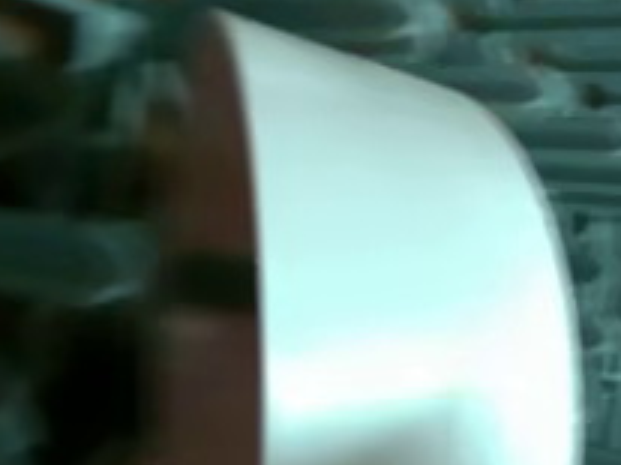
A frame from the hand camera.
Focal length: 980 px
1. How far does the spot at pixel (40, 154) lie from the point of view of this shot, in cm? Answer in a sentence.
From the viewpoint of this photo, the spot at pixel (40, 154) is 20.7 cm away.
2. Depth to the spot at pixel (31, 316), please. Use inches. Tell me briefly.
The depth of the spot at pixel (31, 316) is 8.2 in.
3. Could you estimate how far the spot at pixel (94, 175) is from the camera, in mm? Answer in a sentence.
Looking through the camera, the spot at pixel (94, 175) is about 217 mm away.
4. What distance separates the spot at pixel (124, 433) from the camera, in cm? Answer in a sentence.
Measured from the camera, the spot at pixel (124, 433) is 23.2 cm away.
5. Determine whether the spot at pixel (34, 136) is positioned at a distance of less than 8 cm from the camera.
no
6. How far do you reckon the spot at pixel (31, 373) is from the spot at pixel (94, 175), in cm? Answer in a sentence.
In the real scene, the spot at pixel (31, 373) and the spot at pixel (94, 175) are separated by 4.3 cm, point to point.
